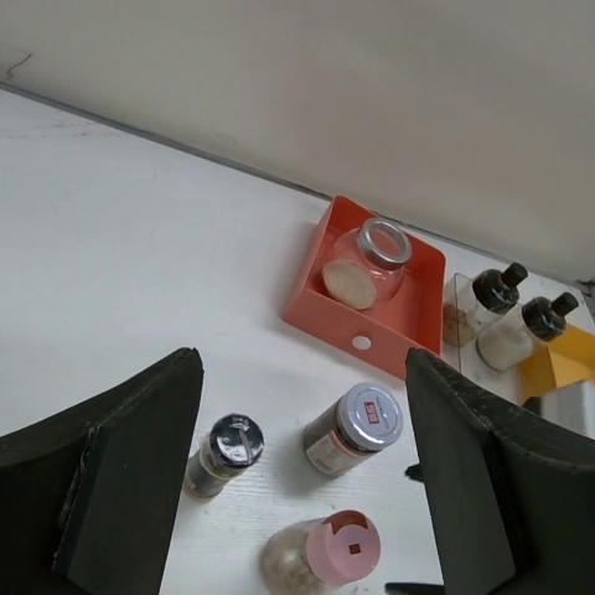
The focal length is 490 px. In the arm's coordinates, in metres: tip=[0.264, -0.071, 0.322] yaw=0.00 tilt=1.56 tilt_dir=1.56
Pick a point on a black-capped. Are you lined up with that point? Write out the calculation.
Black-capped: pixel (223, 453)
Going straight down, the gripper lands at: (140, 553)
Error right in the picture ≈ 0.032 m
Error up in the picture ≈ 0.050 m
Picture right, in the arm's axes = (cos(yaw), sin(yaw)) = (cos(0.00), sin(0.00)) = (1.000, 0.000)
Picture up, in the arm's axes = (-sin(yaw), cos(yaw)) = (0.000, 1.000)
Move = error right × picture right + error up × picture up = 0.032 × (1.000, 0.000) + 0.050 × (0.000, 1.000) = (0.032, 0.050) m
Goal = tip + move = (0.264, -0.071) + (0.032, 0.050) = (0.296, -0.021) m
Length of the move = √(0.032² + 0.050²) = 0.059 m
Lined up (within 0.02 m)? 0.059 ≥ 0.02, so no
